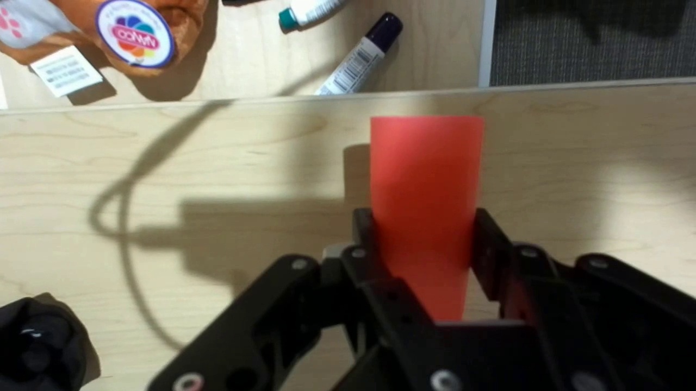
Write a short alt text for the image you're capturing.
Black robotic gripper fingers around a red rectangular object over a light wood surface.

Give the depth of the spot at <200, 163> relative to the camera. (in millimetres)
The camera is 217 millimeters from the spot at <200, 163>.

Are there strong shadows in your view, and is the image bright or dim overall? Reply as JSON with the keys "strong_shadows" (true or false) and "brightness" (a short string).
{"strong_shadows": true, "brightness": "moderately bright"}

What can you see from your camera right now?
A red rectangular object is between my black gripper fingers above a pale wooden surface, with markers and part of an orange plush-like item near the top.

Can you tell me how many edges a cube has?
A cube has 12 edges.

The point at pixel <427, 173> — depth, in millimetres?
Roughly 147 millimeters.

